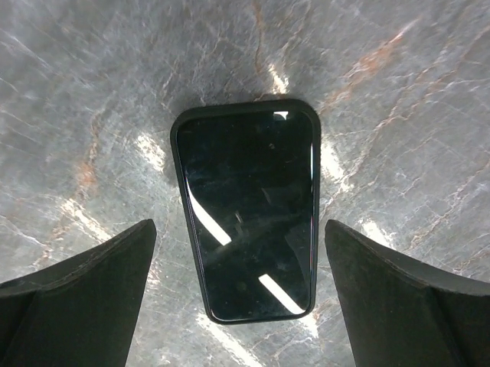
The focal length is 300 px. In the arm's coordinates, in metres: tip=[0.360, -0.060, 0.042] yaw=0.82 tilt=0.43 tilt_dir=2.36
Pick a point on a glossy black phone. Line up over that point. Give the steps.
Glossy black phone: pixel (249, 214)
Spot straight below the gripper: (239, 205)
Offset right in the picture ~ 0.006 m
Offset up in the picture ~ -0.007 m
Picture right, in the arm's axes = (cos(yaw), sin(yaw)) = (cos(0.82), sin(0.82)) = (0.682, 0.731)
Picture up, in the arm's axes = (-sin(yaw), cos(yaw)) = (-0.731, 0.682)
Move = offset right * picture right + offset up * picture up = 0.006 * (0.682, 0.731) + (-0.007) * (-0.731, 0.682) = (0.009, 0.000) m
Target = tip + move = (0.360, -0.060) + (0.009, 0.000) = (0.369, -0.060) m
Distance to move = sqrt(0.009**2 + 0.000**2) = 0.009 m
Lined up to begin with (within 0.02 m)? 0.009 < 0.02, so yes
